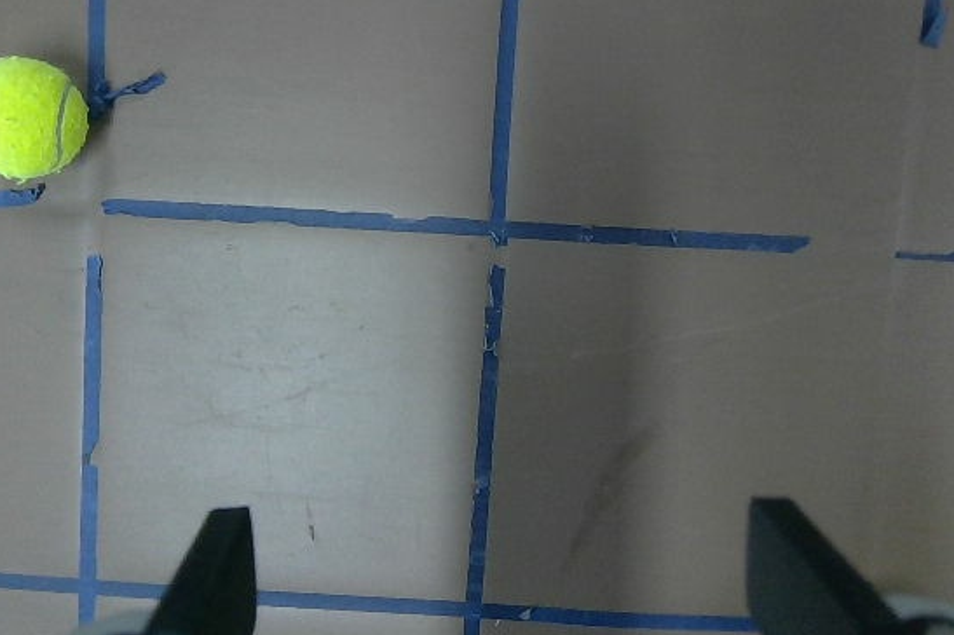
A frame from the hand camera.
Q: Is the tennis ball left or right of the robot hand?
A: left
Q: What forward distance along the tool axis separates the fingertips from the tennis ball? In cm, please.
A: 27
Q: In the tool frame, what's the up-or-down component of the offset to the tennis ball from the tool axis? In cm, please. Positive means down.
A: -9
